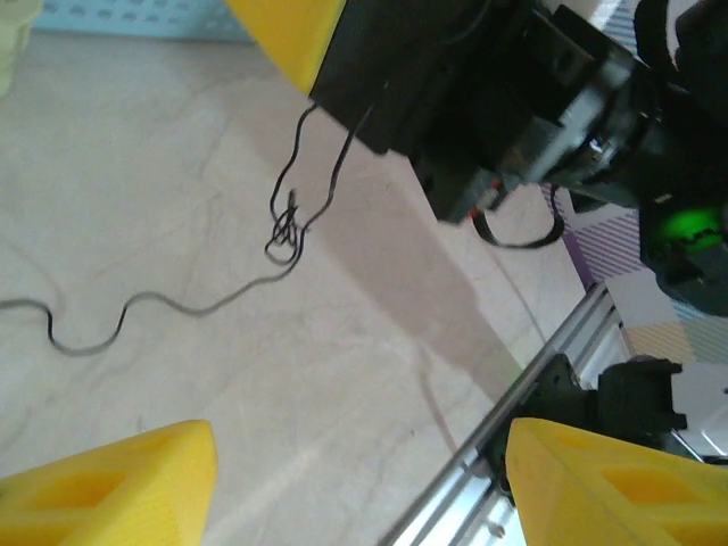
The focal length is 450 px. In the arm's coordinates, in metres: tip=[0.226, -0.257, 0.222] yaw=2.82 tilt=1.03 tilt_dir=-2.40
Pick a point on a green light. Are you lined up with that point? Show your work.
Green light: pixel (683, 223)
Spot straight below the gripper: (123, 453)
Error right in the image ≈ 0.155 m
Error up in the image ≈ 0.089 m
Image right, in the arm's axes = (cos(yaw), sin(yaw)) = (cos(2.82), sin(2.82)) = (-0.949, 0.316)
Image up, in the arm's axes = (-sin(yaw), cos(yaw)) = (-0.316, -0.949)
Move = error right * image right + error up * image up = 0.155 * (-0.949, 0.316) + 0.089 * (-0.316, -0.949) = (-0.175, -0.035) m
Target = tip + move = (0.226, -0.257) + (-0.175, -0.035) = (0.051, -0.292) m
Length of the move = sqrt((-0.175)^2 + (-0.035)^2) = 0.178 m
Lined up (within 0.02 m)? 0.178 >= 0.02, so no
